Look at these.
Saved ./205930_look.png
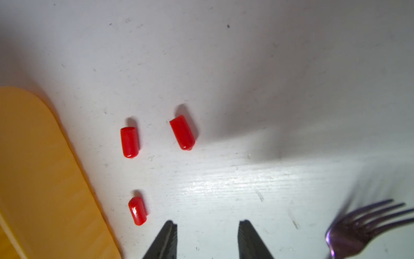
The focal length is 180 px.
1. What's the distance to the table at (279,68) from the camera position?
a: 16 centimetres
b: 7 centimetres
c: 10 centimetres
c
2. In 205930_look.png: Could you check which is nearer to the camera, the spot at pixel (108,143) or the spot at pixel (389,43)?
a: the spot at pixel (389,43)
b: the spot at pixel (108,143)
a
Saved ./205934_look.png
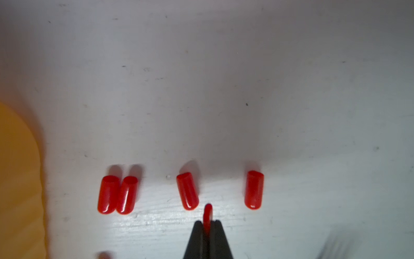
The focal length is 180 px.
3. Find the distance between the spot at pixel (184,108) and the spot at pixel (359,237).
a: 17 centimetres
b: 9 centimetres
a
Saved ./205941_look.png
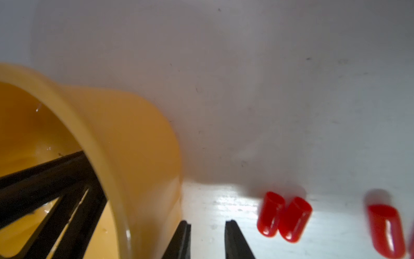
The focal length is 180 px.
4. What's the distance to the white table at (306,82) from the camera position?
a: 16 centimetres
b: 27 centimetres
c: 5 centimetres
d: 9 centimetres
d
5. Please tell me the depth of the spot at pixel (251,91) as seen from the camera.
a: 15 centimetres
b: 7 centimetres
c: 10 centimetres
c
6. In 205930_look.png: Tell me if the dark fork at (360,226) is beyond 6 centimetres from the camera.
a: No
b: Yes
b
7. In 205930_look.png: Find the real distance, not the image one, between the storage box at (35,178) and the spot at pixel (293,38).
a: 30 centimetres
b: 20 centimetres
b
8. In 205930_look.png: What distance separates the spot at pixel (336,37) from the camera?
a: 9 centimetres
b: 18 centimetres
a
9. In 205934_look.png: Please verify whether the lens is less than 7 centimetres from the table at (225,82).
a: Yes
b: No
b
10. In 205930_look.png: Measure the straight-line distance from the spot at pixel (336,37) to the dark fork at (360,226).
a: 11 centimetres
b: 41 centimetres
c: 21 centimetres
a
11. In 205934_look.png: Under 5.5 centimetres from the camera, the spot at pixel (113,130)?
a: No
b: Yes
a
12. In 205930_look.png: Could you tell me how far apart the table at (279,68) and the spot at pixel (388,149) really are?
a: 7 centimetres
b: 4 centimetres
a
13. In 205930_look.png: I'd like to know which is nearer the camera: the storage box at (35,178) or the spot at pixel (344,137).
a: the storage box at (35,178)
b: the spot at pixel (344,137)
b
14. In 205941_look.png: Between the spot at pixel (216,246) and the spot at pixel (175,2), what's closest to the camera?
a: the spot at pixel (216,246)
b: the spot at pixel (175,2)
b
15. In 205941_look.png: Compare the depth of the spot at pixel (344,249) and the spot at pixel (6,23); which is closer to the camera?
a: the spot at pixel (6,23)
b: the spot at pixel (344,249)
b
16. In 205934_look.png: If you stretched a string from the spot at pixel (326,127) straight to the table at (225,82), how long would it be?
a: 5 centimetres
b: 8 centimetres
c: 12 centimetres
b
